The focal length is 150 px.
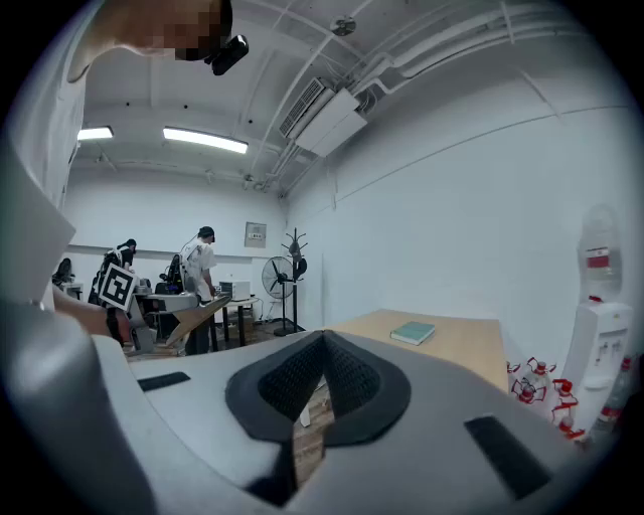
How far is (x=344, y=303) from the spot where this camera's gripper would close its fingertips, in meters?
1.93

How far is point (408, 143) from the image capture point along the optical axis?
1.27 metres

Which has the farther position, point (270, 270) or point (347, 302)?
point (270, 270)

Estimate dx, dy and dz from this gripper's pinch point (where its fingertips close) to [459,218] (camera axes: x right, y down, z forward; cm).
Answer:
(107.2, -33.1, 82.8)

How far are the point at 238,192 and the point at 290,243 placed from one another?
1.74 m

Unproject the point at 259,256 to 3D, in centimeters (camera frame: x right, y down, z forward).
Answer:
(-144.6, 5.9, 329.6)

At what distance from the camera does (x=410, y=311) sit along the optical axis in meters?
1.22

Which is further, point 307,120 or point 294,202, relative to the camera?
point 294,202

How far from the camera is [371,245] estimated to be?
163.9 centimetres

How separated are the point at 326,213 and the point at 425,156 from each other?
155.9 centimetres

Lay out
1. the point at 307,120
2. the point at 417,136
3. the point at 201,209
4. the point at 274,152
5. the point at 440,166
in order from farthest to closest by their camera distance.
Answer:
1. the point at 201,209
2. the point at 274,152
3. the point at 307,120
4. the point at 417,136
5. the point at 440,166

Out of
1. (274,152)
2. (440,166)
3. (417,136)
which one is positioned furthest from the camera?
(274,152)

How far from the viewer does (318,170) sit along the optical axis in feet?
8.60

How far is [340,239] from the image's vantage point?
2065 mm

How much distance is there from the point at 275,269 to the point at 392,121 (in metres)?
2.92

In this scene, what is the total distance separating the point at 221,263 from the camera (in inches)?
113.69

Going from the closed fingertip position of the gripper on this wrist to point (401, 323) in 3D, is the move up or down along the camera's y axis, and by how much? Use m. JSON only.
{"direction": "down", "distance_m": 0.451}

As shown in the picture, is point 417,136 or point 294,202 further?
point 294,202

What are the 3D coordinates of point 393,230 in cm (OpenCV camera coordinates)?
(70.8, -23.5, 142.4)

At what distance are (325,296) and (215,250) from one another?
2.47 m

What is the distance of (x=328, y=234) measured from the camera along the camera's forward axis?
2292 millimetres

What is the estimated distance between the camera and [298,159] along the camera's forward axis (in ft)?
8.69

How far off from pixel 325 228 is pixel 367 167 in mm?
1076

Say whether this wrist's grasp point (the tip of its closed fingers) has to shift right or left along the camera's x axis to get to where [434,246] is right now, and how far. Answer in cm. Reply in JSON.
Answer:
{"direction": "right", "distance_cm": 93.4}

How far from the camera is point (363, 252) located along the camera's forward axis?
5.659ft

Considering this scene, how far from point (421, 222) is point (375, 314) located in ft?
3.00

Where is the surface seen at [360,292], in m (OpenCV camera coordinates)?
(0.443, 0.443, 1.719)
